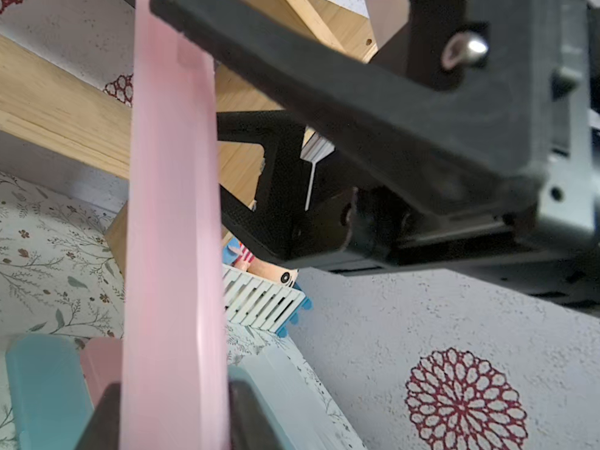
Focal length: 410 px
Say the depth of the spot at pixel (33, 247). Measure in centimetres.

47.0

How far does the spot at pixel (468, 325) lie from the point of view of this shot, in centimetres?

86.4

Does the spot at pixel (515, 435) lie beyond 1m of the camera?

No.

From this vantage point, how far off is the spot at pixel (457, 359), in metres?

0.862

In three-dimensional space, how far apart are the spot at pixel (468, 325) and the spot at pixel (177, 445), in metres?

0.862

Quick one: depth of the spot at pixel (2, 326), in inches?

14.3

